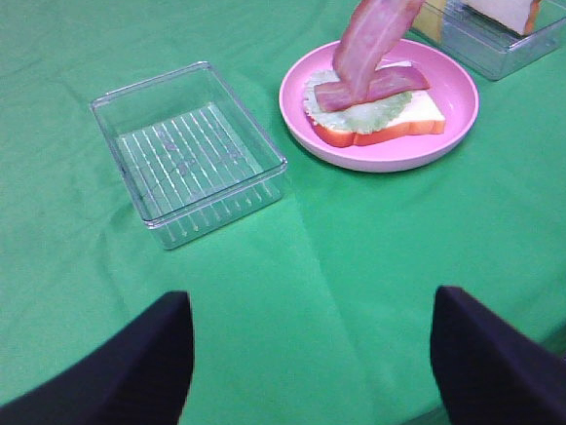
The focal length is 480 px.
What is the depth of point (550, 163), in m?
0.484
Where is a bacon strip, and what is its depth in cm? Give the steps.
Location: (384, 15)
Edge pixels: (351, 17), (394, 44)
Apparent size = sqrt((394 - 351)**2 + (44 - 17)**2) = 51 px
Real size ~ 4.7 cm
Distance = focal length * real size / apparent size = 480 * 4.7 / 51 = 44.2 cm
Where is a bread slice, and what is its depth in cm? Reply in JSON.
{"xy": [511, 3], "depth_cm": 61.5}
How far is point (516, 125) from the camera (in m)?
0.521
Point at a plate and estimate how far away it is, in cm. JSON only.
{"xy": [453, 91], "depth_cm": 53.6}
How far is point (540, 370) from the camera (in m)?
0.080
